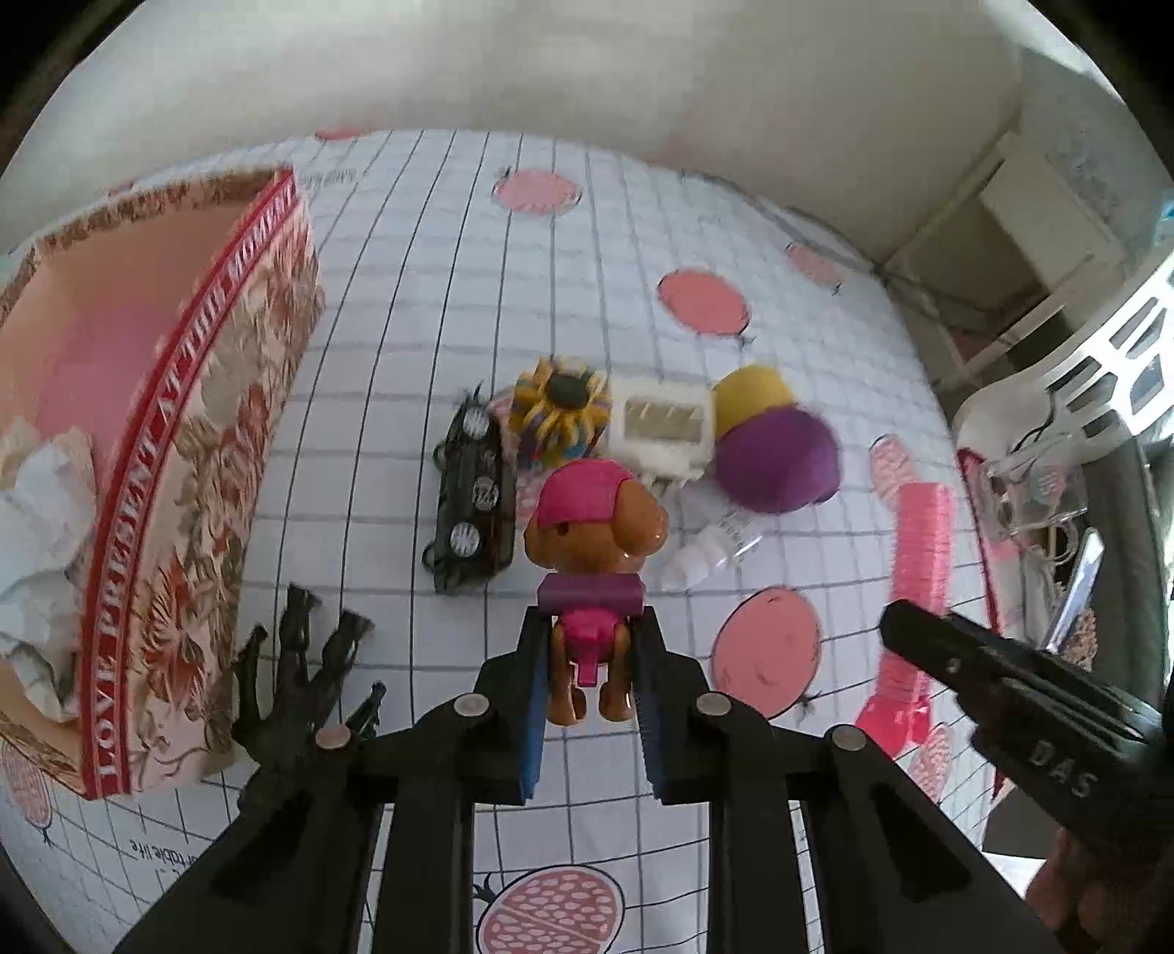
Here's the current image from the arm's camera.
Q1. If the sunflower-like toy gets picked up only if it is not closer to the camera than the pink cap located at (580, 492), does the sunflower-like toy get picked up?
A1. Yes

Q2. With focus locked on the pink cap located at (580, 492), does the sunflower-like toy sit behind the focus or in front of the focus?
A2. Behind the focus

